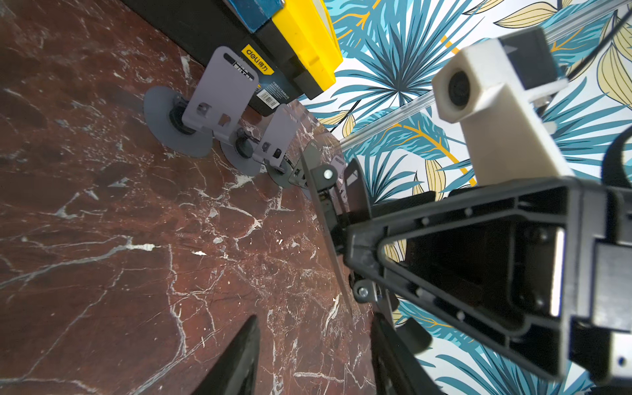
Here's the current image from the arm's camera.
Prompt: whats the distance to the yellow label near x=249, y=51 from the gripper fingers
[cm]
Response: 35.0

